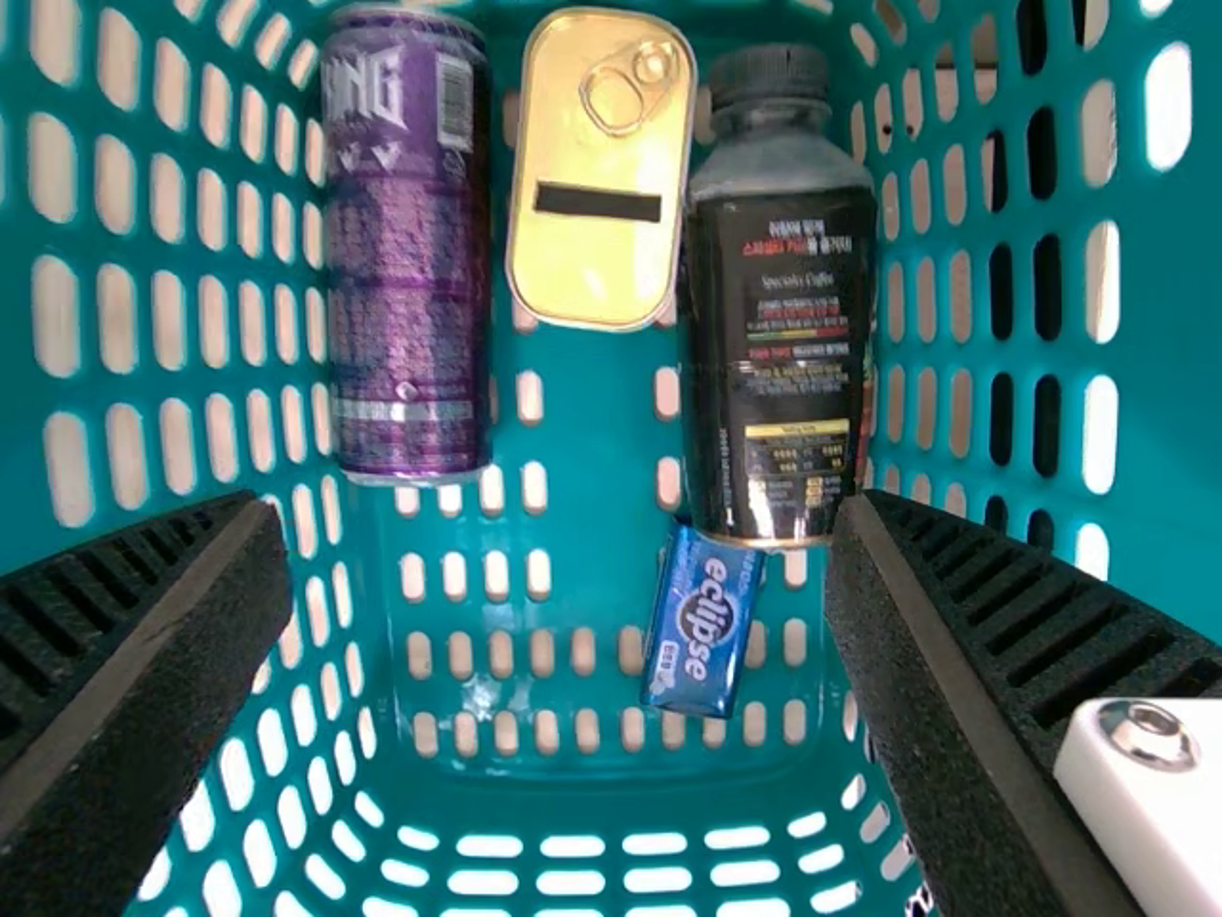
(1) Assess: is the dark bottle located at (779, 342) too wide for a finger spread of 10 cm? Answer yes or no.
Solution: no
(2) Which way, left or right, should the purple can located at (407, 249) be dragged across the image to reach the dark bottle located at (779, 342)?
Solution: right
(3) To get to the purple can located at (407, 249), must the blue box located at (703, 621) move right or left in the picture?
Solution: left
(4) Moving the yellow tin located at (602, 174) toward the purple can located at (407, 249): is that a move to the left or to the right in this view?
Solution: left
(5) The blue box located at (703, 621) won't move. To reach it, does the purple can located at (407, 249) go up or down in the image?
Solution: down
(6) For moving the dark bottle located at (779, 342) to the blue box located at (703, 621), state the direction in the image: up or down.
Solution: down
